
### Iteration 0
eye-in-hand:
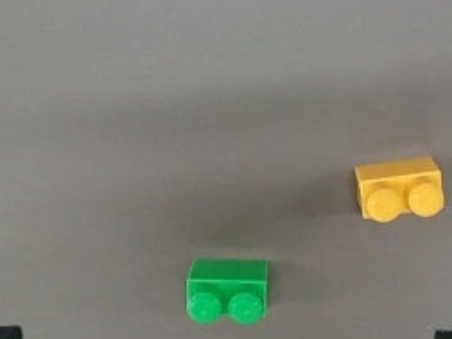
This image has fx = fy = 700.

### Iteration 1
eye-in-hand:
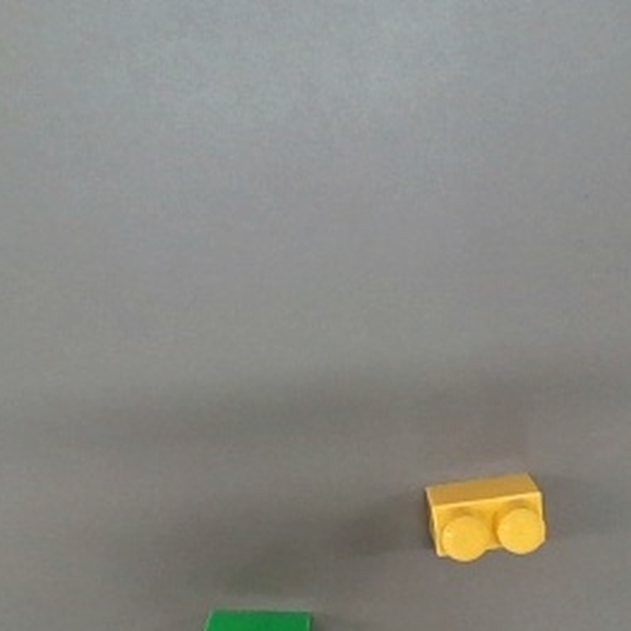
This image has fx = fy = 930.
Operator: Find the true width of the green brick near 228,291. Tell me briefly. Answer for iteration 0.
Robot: Best guess: 1.8 in.
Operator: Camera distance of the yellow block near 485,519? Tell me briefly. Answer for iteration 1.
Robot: Approximately 20.6 in.
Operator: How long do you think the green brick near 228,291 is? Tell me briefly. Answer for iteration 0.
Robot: About 2.5 in, I think.
